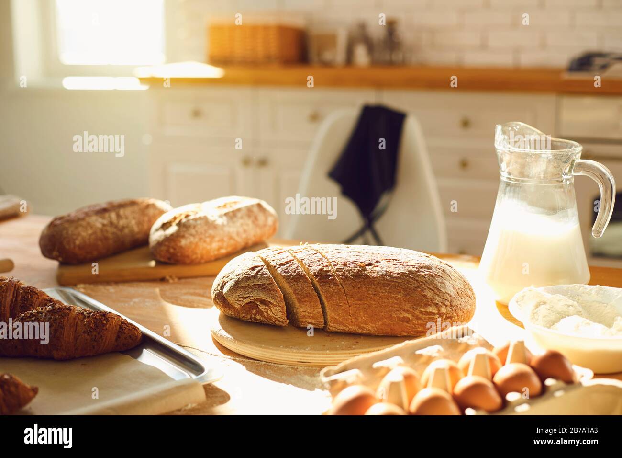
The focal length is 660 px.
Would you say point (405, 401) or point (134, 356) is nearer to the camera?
point (405, 401)

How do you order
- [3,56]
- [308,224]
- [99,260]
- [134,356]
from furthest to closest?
[3,56]
[308,224]
[99,260]
[134,356]

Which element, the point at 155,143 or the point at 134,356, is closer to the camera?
the point at 134,356

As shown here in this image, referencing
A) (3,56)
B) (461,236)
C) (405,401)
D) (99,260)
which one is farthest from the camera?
(3,56)

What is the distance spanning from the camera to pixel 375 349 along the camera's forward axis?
0.86 metres

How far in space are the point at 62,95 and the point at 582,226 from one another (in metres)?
3.54

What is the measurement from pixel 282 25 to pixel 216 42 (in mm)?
381

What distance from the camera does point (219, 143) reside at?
3.13m

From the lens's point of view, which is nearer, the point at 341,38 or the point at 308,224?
the point at 308,224

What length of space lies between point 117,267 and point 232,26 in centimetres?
230

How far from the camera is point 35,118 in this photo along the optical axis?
4.64 meters

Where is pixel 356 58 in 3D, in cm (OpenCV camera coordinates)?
(22, -84, 326)

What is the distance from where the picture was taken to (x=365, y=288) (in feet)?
2.96

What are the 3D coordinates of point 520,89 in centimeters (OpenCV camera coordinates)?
(82, -54, 257)

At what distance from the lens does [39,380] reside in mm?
785

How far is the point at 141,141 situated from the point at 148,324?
367cm

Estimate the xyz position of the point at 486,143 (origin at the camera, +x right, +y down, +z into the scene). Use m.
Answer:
(0.71, -0.35, 2.68)

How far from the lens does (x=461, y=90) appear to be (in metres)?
2.68

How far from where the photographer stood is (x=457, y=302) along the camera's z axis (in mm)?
915

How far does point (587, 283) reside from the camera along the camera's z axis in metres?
1.08

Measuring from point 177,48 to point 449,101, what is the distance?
188 centimetres

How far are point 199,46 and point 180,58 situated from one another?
0.14m

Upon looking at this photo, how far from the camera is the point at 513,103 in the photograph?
103 inches
